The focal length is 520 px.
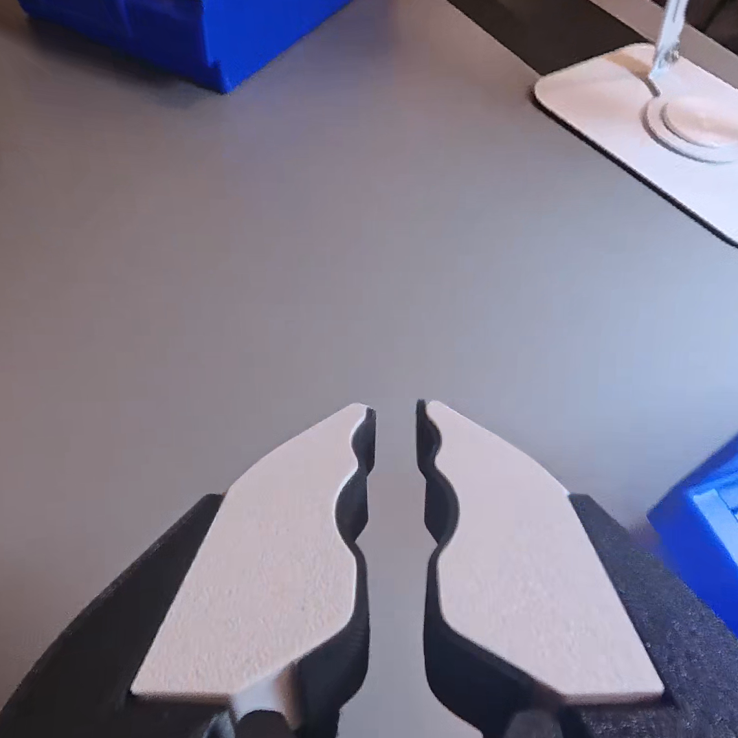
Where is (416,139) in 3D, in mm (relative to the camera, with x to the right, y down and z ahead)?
(36, -156, 395)

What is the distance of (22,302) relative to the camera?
0.29 meters

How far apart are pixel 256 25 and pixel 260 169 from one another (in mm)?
116

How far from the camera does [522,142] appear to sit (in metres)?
0.40

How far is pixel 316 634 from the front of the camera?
6.6cm

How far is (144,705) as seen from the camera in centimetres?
5.9

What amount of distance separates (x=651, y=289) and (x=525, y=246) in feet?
0.26

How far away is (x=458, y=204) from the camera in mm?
355

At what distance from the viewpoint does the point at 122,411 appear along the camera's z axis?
25.0cm

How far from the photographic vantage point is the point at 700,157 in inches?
15.24

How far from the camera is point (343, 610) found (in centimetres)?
7.0

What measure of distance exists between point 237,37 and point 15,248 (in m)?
0.21

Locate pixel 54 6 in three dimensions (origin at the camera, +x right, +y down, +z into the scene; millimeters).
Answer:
(-215, -243, 417)

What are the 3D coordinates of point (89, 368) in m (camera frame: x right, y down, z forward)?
(-0.134, 0.004, 0.265)

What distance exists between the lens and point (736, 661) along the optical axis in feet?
0.19
